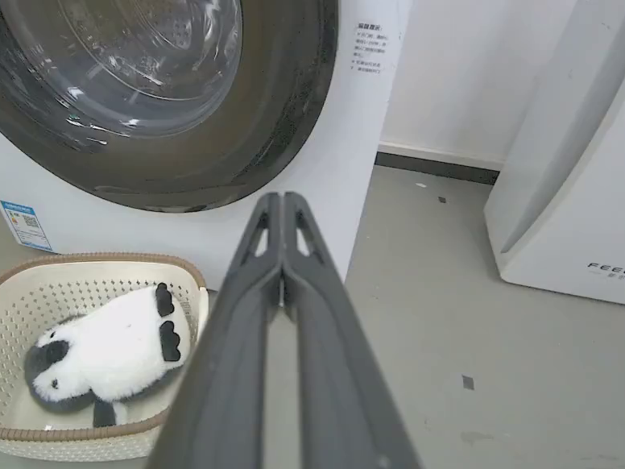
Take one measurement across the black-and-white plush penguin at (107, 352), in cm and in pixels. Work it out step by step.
Real size ≈ 12.2 cm
Edges: (90, 312), (127, 398)
Size in the image = √((127 - 90)² + (398 - 312)²) = 94 px
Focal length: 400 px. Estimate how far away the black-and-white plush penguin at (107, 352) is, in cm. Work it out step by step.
Depth = focal length · real size / size in the image = 400 · 12.2 / 94 = 51.9 cm
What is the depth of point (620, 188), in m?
0.561
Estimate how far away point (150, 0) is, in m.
0.446
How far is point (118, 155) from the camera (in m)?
0.507
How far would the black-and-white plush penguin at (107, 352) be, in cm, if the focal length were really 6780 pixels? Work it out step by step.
Depth = focal length · real size / size in the image = 6780 · 12.2 / 94 = 880.0 cm
